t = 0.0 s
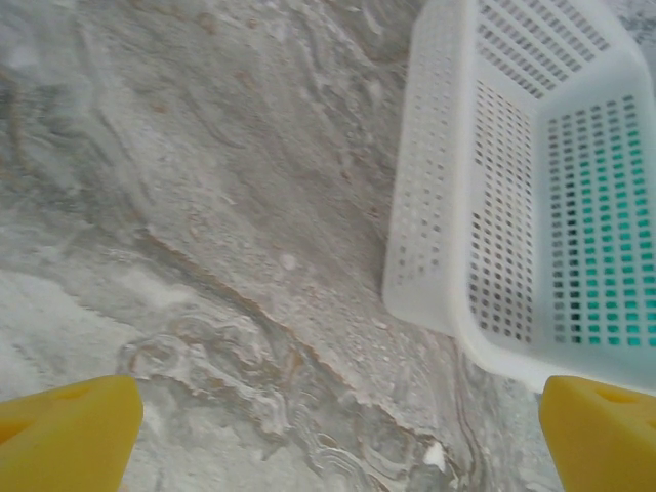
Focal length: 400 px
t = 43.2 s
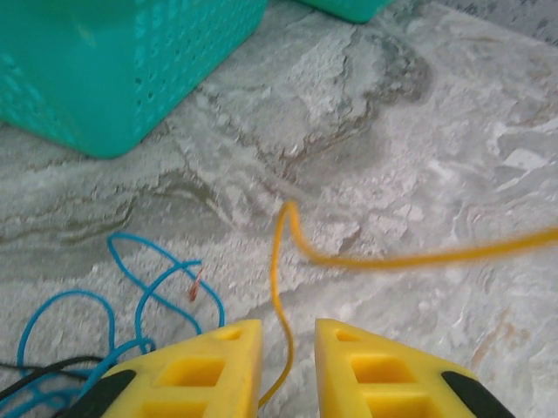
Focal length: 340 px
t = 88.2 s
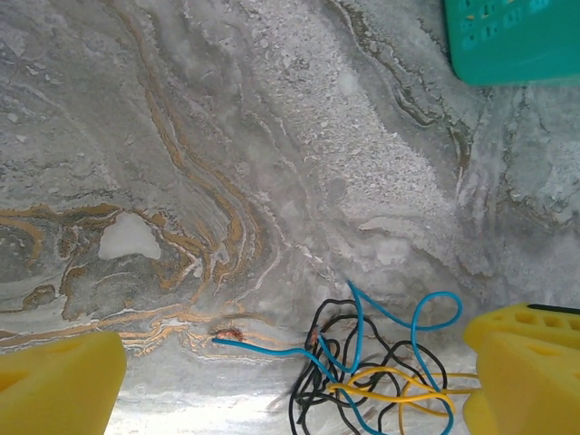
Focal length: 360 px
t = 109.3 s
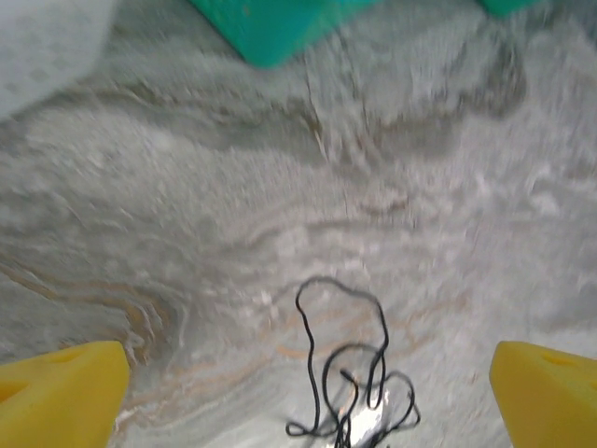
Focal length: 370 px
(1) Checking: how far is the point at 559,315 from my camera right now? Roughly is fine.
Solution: 0.28 metres, roughly.
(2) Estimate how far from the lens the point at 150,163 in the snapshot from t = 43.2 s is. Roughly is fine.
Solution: Close to 0.18 metres.
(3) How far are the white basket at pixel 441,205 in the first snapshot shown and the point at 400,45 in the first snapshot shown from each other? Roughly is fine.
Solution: Looks like 0.22 metres.
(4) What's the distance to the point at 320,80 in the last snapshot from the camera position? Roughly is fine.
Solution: Estimated at 0.26 metres.
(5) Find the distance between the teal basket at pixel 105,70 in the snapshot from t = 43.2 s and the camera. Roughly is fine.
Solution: Roughly 0.13 metres from the viewpoint.
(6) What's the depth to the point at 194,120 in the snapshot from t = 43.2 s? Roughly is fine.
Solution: Somewhere near 0.21 metres.
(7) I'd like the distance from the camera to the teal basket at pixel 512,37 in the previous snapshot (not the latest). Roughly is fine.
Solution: Estimated at 0.17 metres.
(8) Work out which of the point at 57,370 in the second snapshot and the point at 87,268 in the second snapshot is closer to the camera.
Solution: It looks like the point at 57,370 in the second snapshot is nearer.
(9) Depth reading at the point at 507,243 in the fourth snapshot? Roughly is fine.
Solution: 0.28 metres from the camera.
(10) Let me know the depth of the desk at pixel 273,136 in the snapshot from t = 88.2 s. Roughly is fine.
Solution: I'd say 0.16 metres.
